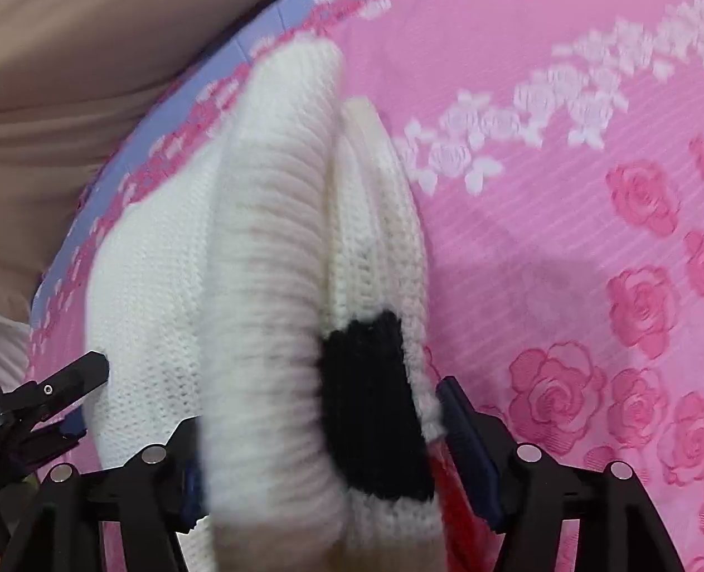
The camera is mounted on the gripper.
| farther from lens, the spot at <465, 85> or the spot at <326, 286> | The spot at <465, 85> |
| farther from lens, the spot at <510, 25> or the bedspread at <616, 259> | The spot at <510, 25> |
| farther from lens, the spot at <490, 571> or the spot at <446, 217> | The spot at <446, 217> |
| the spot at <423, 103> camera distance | 17.8 centimeters |
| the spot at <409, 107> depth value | 18.2 centimeters |
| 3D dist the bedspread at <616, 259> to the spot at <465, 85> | 12.8 centimeters |
